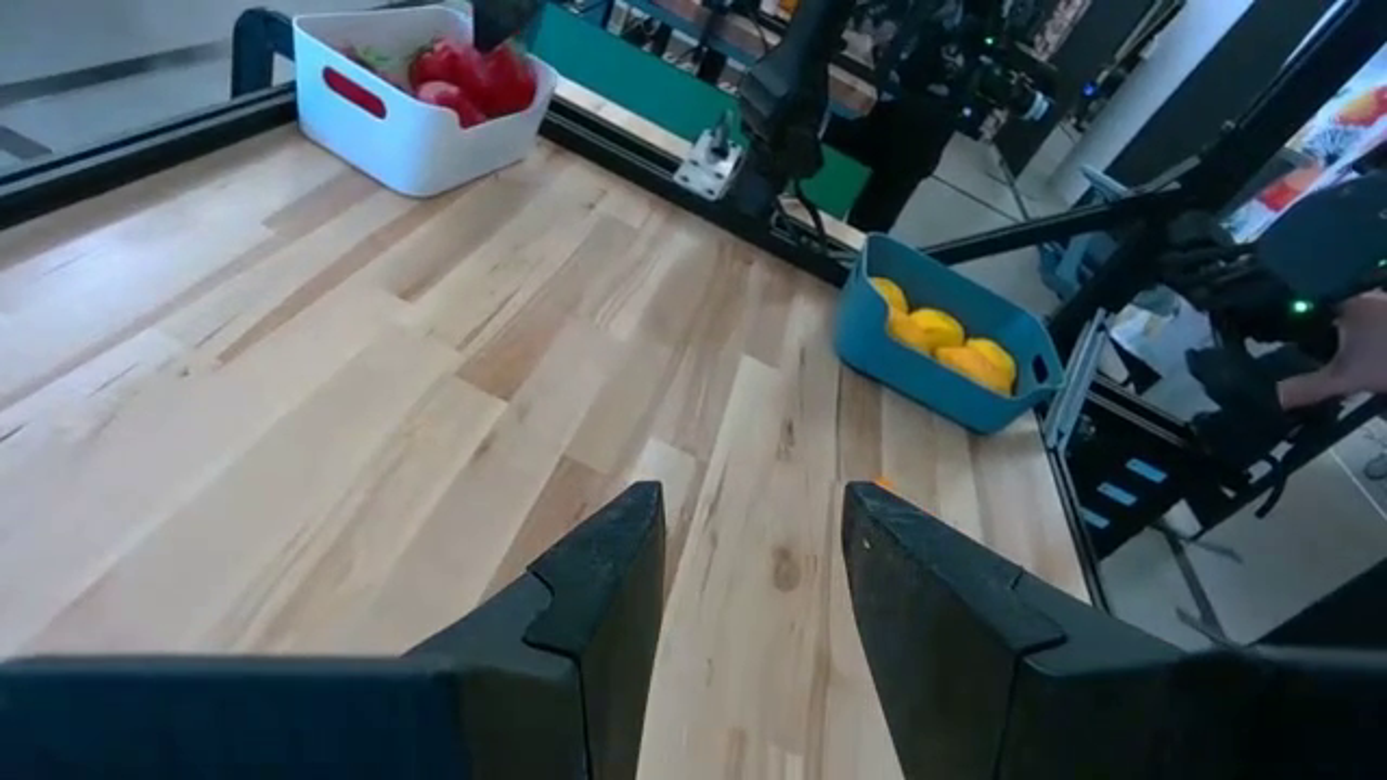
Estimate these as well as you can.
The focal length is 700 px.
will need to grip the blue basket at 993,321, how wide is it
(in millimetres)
About 202 millimetres
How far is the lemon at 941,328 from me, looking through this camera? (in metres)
About 0.649 metres
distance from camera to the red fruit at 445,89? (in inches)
About 22.9 inches
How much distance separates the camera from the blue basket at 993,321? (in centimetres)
About 70.9 centimetres
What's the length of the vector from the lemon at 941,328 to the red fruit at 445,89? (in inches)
About 18.9 inches
